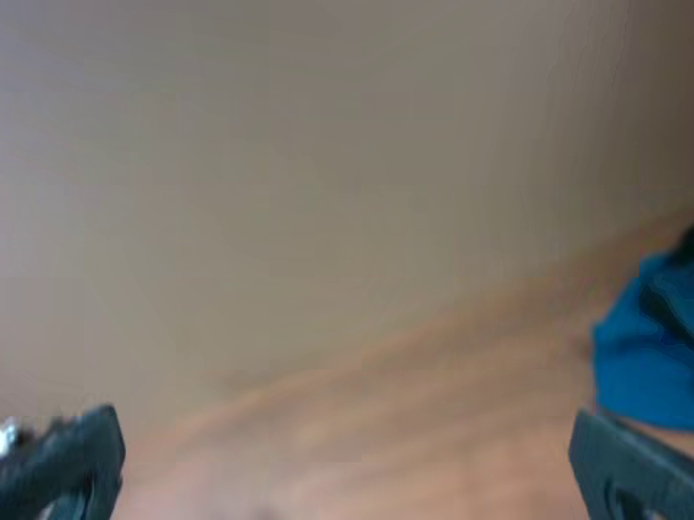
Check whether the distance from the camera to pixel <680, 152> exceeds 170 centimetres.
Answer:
No.
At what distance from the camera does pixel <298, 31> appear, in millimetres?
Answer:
Looks like 583 millimetres.
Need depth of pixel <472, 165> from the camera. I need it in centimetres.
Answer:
I'd estimate 67.1 centimetres.
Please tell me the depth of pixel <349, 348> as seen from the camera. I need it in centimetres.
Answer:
Estimated at 82.7 centimetres.
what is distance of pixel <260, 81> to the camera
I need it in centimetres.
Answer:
61.1 centimetres or so.
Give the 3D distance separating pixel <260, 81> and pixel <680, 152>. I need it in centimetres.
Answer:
About 60.8 centimetres.
